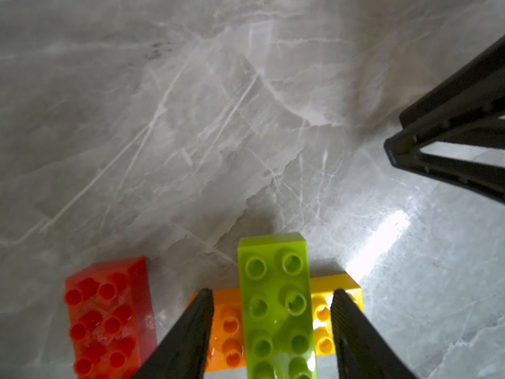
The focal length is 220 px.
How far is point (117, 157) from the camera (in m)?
0.134
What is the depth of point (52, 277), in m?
0.132
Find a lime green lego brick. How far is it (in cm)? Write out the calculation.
Pixel: (272, 257)
Endpoints: (243, 311), (311, 305)
Apparent size = √((311 - 243)² + (311 - 305)²) = 68 px
Actual size ≈ 3.1 cm
Depth = focal length × actual size / apparent size = 220 × 3.1 / 68 = 10.0 cm
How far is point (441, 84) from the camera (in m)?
0.112
